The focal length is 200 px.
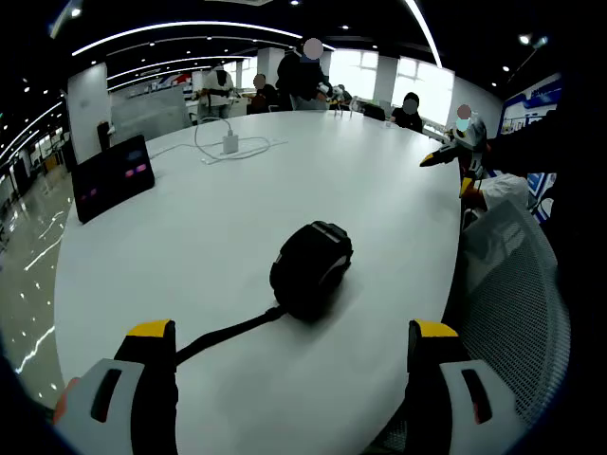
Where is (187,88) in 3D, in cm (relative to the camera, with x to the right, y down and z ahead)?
(-300.6, -382.9, 376.6)

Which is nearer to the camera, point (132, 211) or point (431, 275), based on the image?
point (431, 275)

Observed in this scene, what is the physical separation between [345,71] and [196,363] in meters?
6.393

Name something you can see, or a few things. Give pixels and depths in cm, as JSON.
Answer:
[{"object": "tape measure", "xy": [311, 268], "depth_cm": 15.7}, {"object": "strap", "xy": [229, 331], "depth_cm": 17.4}]

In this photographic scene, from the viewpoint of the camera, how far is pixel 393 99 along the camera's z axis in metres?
3.900

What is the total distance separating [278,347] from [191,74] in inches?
250.85

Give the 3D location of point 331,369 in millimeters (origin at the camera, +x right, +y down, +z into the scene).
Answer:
(31, 132, 157)

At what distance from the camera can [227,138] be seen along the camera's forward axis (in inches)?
19.31

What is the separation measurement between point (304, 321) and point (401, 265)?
0.544 feet

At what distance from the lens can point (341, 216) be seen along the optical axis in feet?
1.117

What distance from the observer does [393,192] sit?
0.429 meters

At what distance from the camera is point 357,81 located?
4.242 m

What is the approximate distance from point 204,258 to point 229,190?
177 mm

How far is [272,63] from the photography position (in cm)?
419.1

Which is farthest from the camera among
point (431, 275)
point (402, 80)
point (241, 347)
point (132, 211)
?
point (402, 80)

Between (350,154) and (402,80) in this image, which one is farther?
(402,80)

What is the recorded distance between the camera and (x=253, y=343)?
0.172 m

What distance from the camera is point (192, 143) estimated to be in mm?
618
